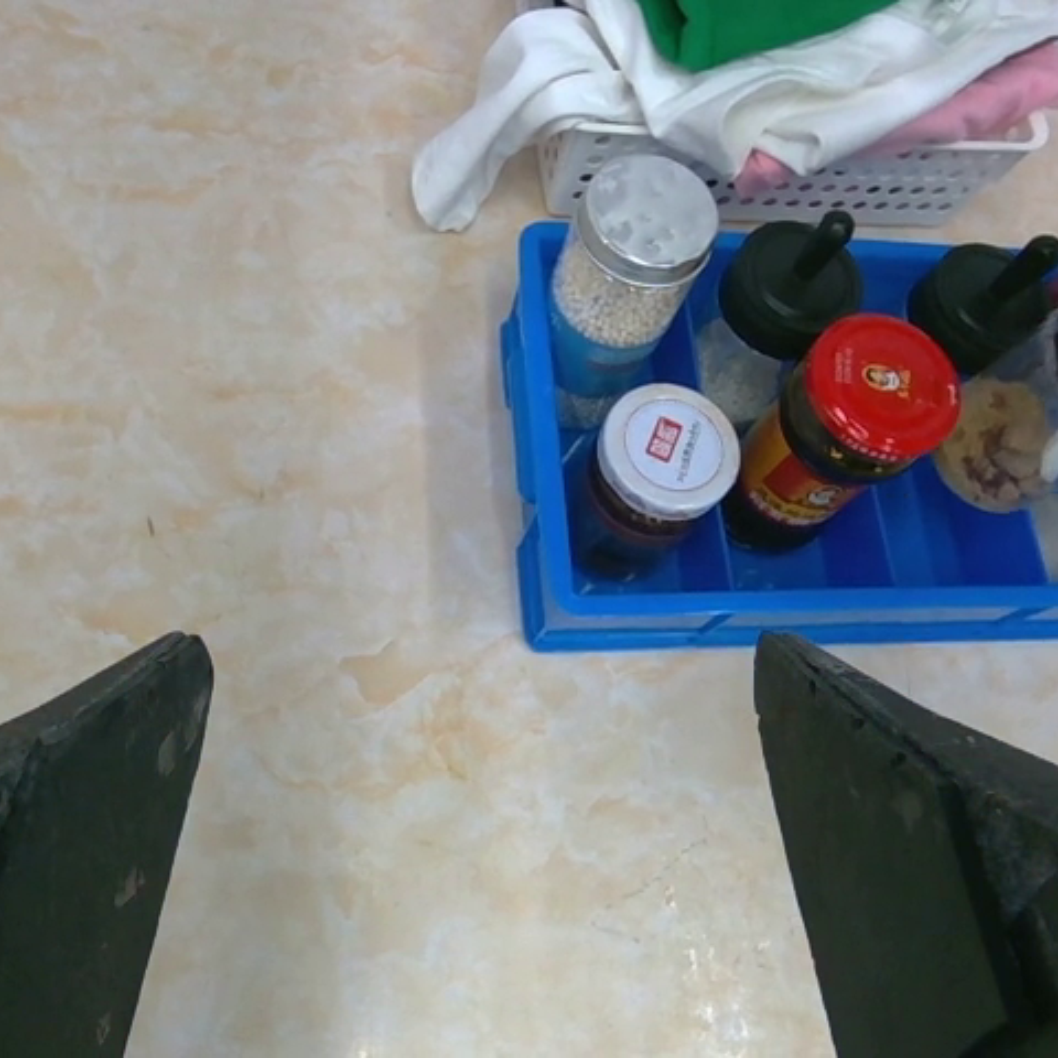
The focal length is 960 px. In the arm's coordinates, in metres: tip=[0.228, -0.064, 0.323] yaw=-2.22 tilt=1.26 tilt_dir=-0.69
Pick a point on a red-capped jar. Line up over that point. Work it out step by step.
Red-capped jar: pixel (869, 408)
Spot straight below the gripper: (372, 830)
Error right in the picture ≈ 0.184 m
Error up in the picture ≈ 0.155 m
Picture right, in the arm's axes = (cos(yaw), sin(yaw)) = (cos(-2.22), sin(-2.22)) = (-0.605, -0.797)
Picture up, in the arm's axes = (-sin(yaw), cos(yaw)) = (0.797, -0.605)
Move = error right * picture right + error up * picture up = 0.184 * (-0.605, -0.797) + 0.155 * (0.797, -0.605) = (0.012, -0.240) m
Goal = tip + move = (0.228, -0.064) + (0.012, -0.240) = (0.240, -0.304) m
Distance to move = sqrt(0.012^2 + (-0.240)^2) = 0.240 m
Already lined up (within 0.02 m)? 0.240 >= 0.02, so no
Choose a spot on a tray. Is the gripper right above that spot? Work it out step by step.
Tray: pixel (873, 600)
Spot straight below the gripper: (372, 830)
Error right in the picture ≈ 0.210 m
Error up in the picture ≈ 0.093 m
Picture right, in the arm's axes = (cos(yaw), sin(yaw)) = (cos(-2.22), sin(-2.22)) = (-0.605, -0.797)
Picture up, in the arm's axes = (-sin(yaw), cos(yaw)) = (0.797, -0.605)
Move = error right * picture right + error up * picture up = 0.210 * (-0.605, -0.797) + 0.093 * (0.797, -0.605) = (-0.053, -0.224) m
Goal = tip + move = (0.228, -0.064) + (-0.053, -0.224) = (0.175, -0.288) m
Distance to move = sqrt((-0.053)^2 + (-0.224)^2) = 0.230 m
Lined up (within 0.02 m)? 0.230 >= 0.02, so no
